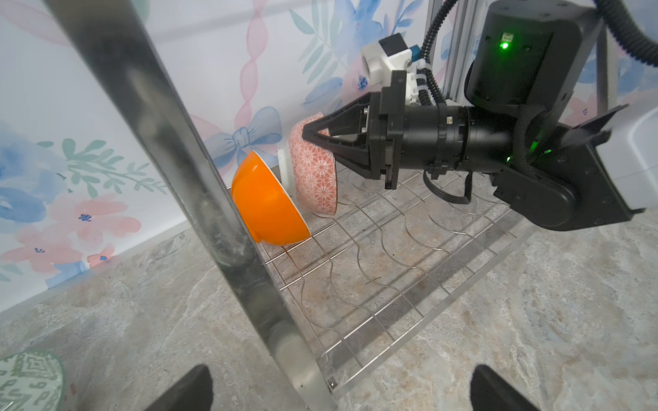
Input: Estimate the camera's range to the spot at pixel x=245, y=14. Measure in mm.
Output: 389 millimeters, roughly.
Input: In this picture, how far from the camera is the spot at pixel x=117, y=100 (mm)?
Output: The spot at pixel x=117, y=100 sits about 97 millimeters away.
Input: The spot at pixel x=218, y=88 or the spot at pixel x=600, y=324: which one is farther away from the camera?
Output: The spot at pixel x=218, y=88.
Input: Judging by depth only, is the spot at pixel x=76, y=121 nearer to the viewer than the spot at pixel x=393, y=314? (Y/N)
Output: N.
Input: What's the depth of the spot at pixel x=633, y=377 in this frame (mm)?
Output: I'd say 230 millimeters.
